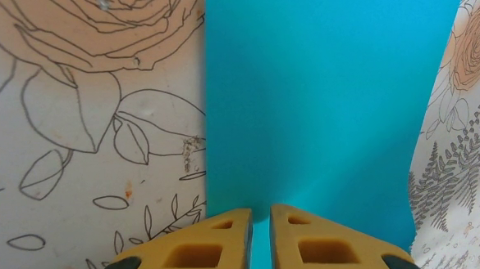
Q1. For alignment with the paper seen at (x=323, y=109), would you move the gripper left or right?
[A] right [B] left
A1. A

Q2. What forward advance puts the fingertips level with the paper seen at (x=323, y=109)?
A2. 0.5 inches

